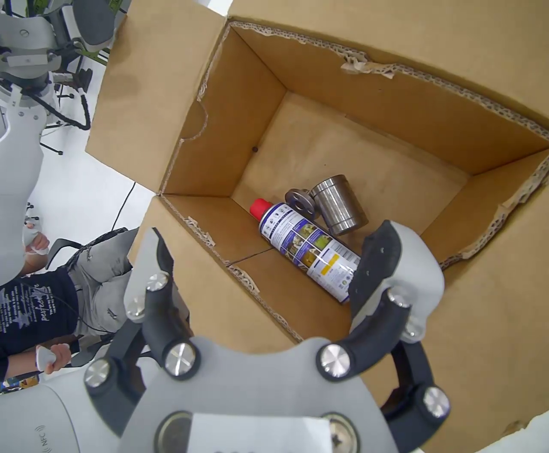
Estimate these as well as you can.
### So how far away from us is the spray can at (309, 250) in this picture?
27.1 cm

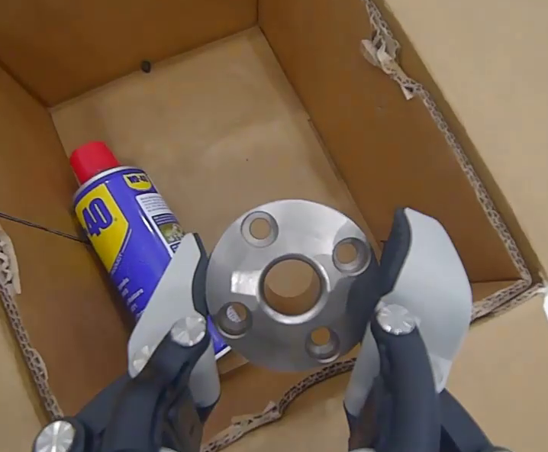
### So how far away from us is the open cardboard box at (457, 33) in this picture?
19.0 cm

